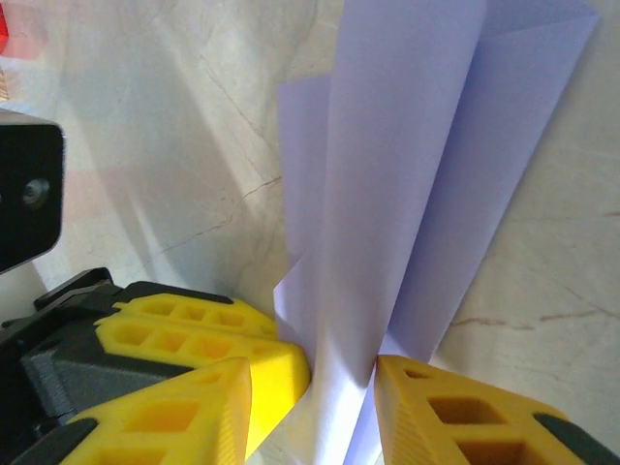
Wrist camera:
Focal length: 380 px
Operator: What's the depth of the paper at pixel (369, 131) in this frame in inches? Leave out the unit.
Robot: 3.1
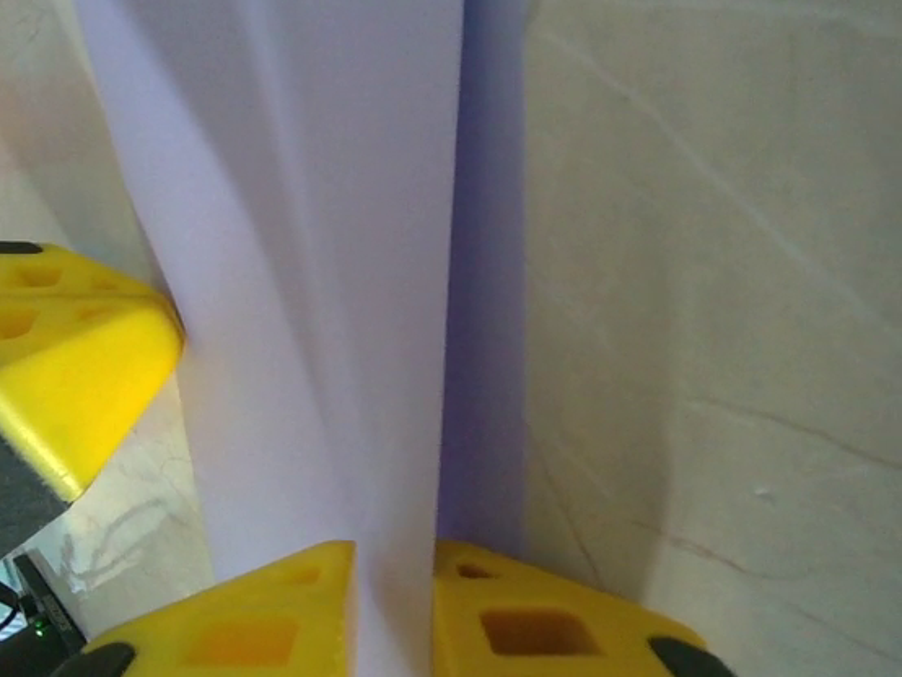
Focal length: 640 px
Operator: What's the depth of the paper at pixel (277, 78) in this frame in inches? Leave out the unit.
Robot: 3.4
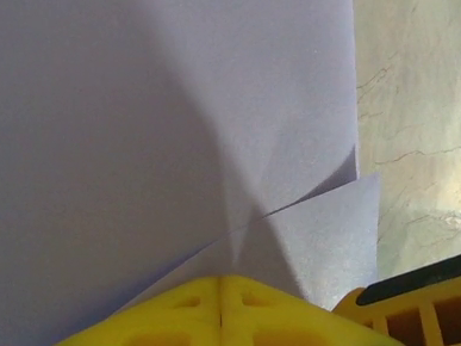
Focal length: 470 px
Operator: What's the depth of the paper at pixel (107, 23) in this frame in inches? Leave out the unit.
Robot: 2.9
